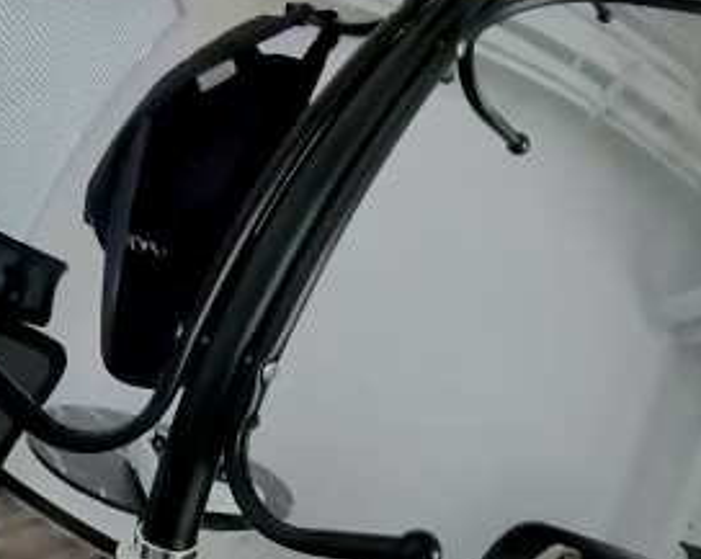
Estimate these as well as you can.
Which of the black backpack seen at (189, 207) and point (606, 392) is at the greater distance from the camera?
Point (606, 392) is the more distant one.
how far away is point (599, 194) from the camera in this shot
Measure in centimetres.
Close to 174.6 centimetres.
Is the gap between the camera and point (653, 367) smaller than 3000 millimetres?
Yes
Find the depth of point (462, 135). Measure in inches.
Somewhere near 76.0 inches.
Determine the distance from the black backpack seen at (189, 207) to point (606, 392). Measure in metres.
Straight line: 1.728 metres.
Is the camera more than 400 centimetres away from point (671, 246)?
No
